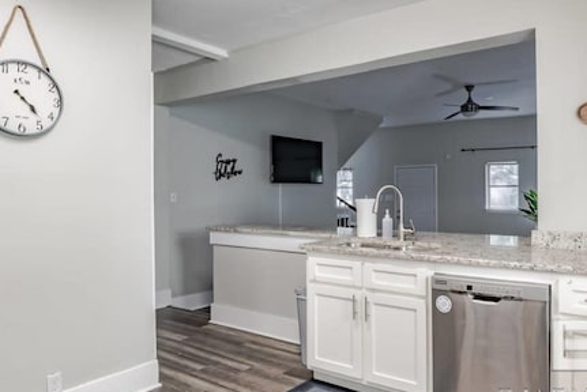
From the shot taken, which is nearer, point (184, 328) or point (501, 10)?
point (501, 10)

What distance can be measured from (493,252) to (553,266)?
15.8 inches

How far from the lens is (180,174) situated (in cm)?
494

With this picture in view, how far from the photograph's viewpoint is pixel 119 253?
9.22 ft

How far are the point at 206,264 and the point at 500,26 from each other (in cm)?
383

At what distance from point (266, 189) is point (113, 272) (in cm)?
317

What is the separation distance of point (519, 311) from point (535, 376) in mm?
299

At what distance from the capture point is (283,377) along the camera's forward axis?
3.03 metres

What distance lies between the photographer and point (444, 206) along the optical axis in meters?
8.53

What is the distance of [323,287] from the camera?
2.78m

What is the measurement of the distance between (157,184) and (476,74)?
3.60 metres

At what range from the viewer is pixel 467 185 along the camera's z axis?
8.23 metres

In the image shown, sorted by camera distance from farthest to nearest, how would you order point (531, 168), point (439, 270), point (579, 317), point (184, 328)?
1. point (531, 168)
2. point (184, 328)
3. point (439, 270)
4. point (579, 317)

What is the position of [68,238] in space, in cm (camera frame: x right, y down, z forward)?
(-118, 22, 260)

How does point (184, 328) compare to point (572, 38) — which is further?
point (184, 328)

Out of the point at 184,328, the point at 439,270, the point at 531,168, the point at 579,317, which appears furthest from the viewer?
the point at 531,168

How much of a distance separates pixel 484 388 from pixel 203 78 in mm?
3476

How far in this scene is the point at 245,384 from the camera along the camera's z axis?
9.71ft

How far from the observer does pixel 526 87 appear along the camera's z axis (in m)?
5.44

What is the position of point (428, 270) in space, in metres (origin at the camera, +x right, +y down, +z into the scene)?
(0.71, 0.39, 2.34)

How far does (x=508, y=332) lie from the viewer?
2.04 m

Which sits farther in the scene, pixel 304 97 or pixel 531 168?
pixel 531 168

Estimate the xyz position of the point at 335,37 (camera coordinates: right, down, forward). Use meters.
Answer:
(0.32, -1.18, 3.33)
